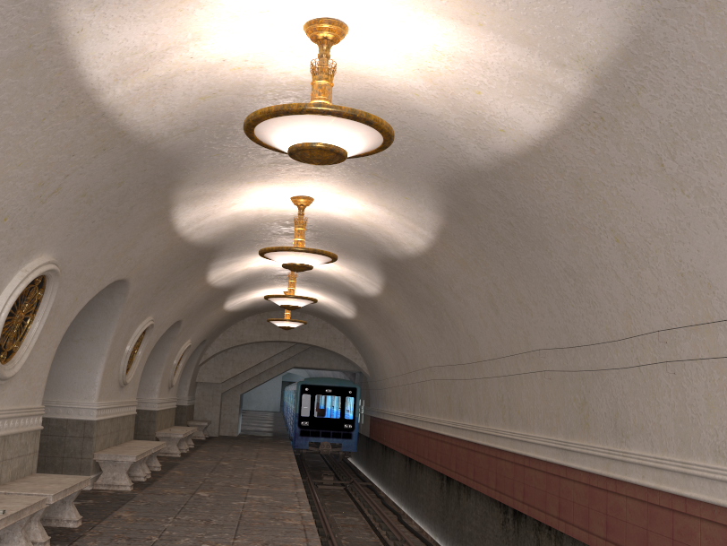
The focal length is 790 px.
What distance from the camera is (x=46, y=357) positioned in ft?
27.6

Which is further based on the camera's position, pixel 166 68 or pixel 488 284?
pixel 488 284

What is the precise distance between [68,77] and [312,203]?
217 inches

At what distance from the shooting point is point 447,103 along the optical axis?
247 inches

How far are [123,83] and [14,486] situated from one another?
414 cm

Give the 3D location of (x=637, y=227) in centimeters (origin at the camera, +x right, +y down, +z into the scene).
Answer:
(195, -33, 576)

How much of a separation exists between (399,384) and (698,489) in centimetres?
1338

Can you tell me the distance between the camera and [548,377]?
8700 mm

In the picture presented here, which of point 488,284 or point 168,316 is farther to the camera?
point 168,316

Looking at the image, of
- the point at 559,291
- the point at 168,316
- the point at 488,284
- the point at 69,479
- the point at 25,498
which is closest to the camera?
the point at 25,498

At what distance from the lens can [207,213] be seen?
32.8 feet

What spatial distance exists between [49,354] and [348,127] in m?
5.17

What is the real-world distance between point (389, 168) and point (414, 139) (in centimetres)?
103

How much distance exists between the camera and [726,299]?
16.8 ft

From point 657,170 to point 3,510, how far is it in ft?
17.2

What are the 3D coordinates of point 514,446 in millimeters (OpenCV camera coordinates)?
(1884, 2174, 9968)

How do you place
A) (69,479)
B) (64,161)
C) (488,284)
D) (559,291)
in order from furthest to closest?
(488,284) > (69,479) > (559,291) > (64,161)

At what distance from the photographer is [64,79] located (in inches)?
197

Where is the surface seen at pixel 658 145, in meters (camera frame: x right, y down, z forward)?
(1.80, -0.78, 4.95)

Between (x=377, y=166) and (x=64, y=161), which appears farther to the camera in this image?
(x=377, y=166)

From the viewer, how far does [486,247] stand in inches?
342

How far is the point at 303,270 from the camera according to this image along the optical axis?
9988 millimetres

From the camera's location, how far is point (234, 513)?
9861mm
